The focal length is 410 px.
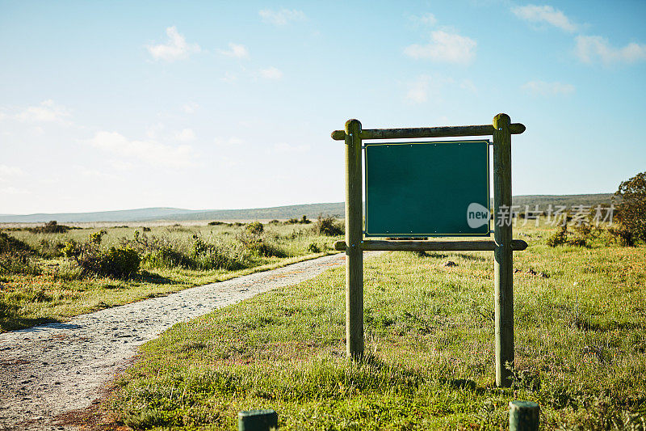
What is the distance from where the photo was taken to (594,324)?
7.68 metres

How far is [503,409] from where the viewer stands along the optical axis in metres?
4.15

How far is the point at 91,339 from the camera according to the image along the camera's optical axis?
7.07m

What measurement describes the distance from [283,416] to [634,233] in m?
23.8

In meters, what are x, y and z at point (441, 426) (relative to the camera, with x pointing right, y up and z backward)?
(1.11, -1.97, -3.81)

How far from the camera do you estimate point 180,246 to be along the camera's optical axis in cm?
1830

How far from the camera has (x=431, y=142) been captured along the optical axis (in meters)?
5.38

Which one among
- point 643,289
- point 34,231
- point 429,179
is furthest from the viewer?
point 34,231

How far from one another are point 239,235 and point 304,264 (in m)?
8.96

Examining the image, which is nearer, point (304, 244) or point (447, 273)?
point (447, 273)

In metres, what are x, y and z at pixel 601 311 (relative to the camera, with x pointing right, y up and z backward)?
(5.82, -2.01, -8.49)

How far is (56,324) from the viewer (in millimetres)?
8109

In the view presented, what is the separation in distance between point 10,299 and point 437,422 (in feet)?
33.9

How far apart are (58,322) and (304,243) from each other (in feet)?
65.2

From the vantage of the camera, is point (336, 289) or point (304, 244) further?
point (304, 244)

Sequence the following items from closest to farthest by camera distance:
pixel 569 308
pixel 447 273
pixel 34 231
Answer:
pixel 569 308, pixel 447 273, pixel 34 231

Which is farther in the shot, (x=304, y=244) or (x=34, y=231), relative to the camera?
(x=34, y=231)

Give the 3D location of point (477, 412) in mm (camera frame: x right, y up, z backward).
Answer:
(1563, -1991, -4113)

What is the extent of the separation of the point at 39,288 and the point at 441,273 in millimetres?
11634

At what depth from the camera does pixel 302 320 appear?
780 centimetres

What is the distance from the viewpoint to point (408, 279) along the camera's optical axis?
12.2 metres

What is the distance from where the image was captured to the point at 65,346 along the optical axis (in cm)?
666

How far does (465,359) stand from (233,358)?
3.26 metres
